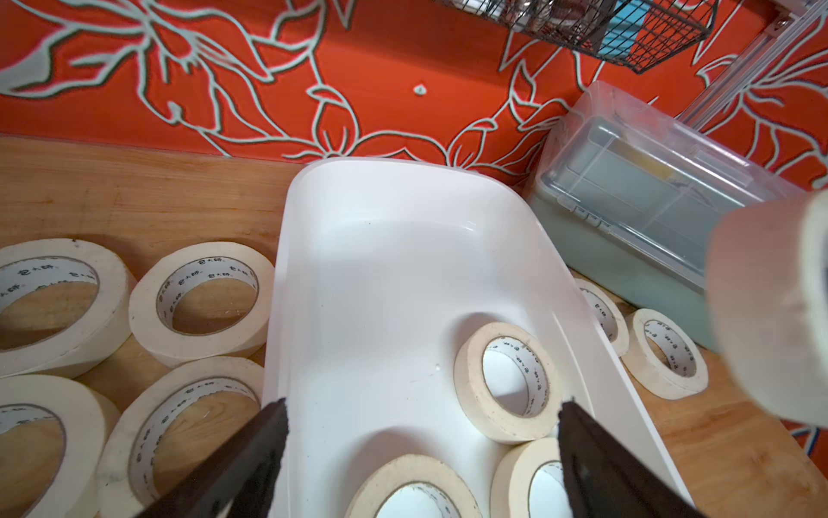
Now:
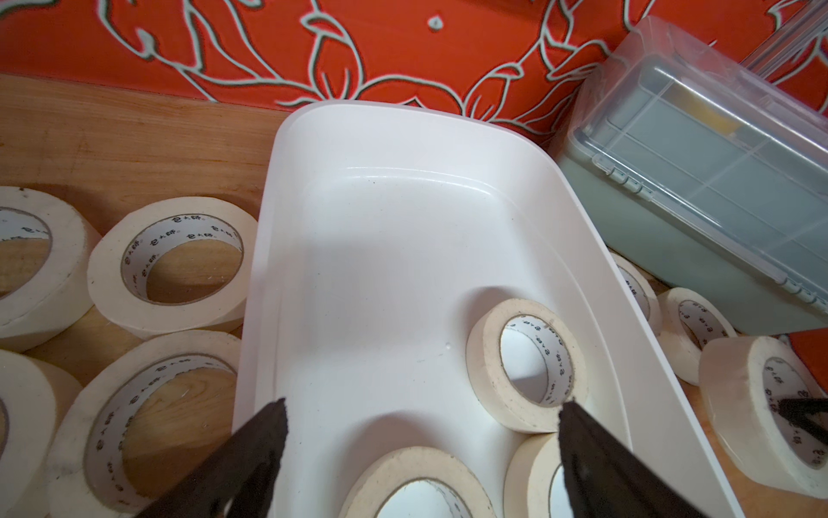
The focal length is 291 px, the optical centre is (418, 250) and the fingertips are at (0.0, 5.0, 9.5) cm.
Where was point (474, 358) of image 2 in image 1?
[460, 376]
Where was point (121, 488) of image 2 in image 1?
[154, 497]
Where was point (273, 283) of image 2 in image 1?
[289, 311]
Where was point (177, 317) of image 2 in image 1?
[203, 346]
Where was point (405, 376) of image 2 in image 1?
[400, 394]
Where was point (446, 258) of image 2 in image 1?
[435, 288]
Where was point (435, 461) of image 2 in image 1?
[427, 466]
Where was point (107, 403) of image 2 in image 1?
[146, 420]
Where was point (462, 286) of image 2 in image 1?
[450, 313]
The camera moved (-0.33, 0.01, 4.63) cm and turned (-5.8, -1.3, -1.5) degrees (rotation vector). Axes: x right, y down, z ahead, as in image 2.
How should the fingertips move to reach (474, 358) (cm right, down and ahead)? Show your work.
In image 1: (460, 376)
Lens distortion: small, but non-square pixels can throw off triangulation
Depth by eye: about 27.8 cm
Right of the camera: about 5.3 cm
Down from the camera: about 9.6 cm
From the fingertips = (right, down, depth) - fingertips = (5.3, 9.6, 27.8) - (0.0, 5.0, 9.5) = (5.3, 4.6, 18.3) cm
If I closed now, would that point be between the fingertips? no
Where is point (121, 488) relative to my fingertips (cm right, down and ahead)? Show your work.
In image 1: (154, 497)
Lens distortion: small
Corrected for the turn = (154, 497) rotated by (5.8, 1.3, 1.5) degrees = (179, 440)
Shift in x = 179 - 121 = 58 px
Pixels from centre = 179 - 418 = -239 px
Depth = (focal length * move right - pixels from centre * move ahead) / shift = (291 * (-0.33) - (-239) * 4.63) / 58 = (-96.03 - (-1106.57)) / 58 = 1010.54 / 58 = 17.4 cm
Right of the camera: about -17.8 cm
Down from the camera: about 13.4 cm
From the fingertips = (right, down, depth) - fingertips = (-17.8, 13.4, 17.4) - (0.0, 5.0, 9.5) = (-17.8, 8.4, 7.9) cm
If I closed now, would that point be between the fingertips? no
